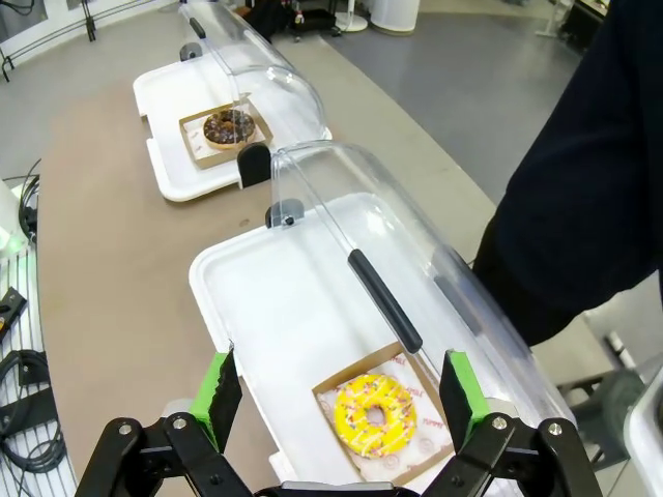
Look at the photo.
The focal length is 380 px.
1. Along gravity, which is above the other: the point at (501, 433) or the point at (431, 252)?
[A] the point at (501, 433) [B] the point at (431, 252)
[A]
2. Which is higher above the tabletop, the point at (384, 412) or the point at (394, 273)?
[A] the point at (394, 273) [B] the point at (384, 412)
[A]
